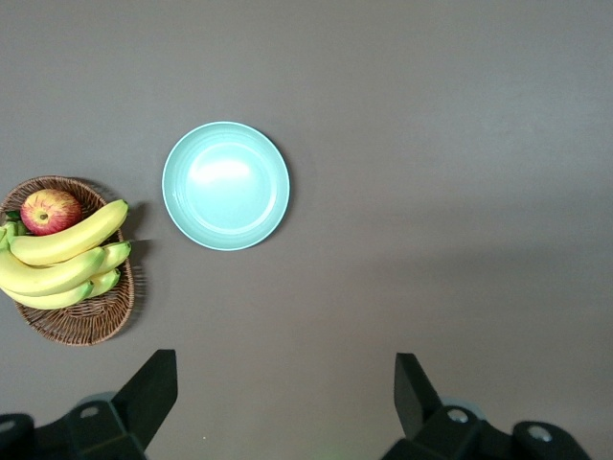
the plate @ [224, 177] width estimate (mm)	196
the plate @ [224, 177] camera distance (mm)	588
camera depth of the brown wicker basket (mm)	621
